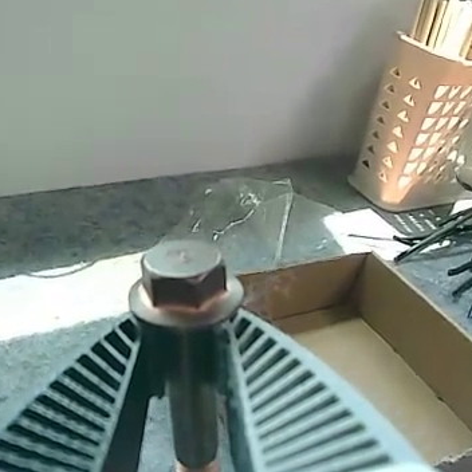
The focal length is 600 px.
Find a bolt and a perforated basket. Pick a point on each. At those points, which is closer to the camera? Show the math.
Bolt: at (184, 275), depth ≈ 10.7 cm
Perforated basket: at (444, 107), depth ≈ 57.8 cm
Depths: 10.7 < 57.8
Answer: bolt
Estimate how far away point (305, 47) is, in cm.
58.9
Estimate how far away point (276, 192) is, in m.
0.522
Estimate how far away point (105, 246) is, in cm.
47.0
